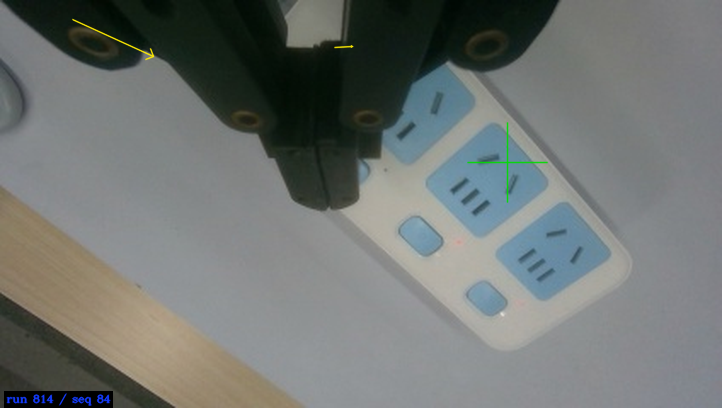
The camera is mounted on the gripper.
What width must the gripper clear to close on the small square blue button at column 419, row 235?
1.1 centimeters
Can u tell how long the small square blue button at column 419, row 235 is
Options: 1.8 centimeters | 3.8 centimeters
1.8 centimeters
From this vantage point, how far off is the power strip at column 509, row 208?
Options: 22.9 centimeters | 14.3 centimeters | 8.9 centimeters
14.3 centimeters
